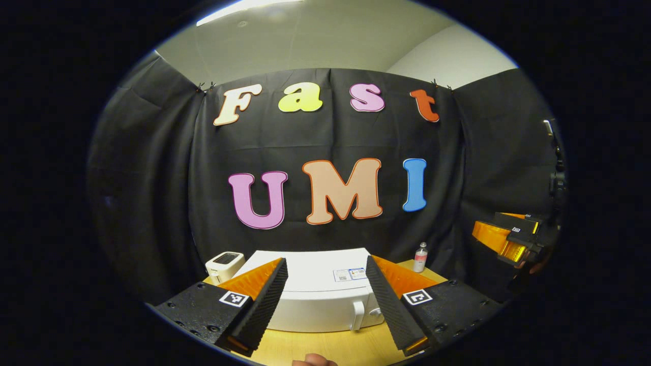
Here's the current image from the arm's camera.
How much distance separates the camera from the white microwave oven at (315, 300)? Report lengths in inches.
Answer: Approx. 10.1 in
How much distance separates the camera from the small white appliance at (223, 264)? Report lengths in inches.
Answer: Approx. 18.5 in
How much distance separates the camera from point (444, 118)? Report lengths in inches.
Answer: Approx. 28.6 in
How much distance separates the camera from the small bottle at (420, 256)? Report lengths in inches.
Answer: Approx. 21.8 in
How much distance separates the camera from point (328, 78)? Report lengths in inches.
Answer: Approx. 28.4 in
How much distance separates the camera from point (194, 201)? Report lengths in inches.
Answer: Approx. 24.9 in
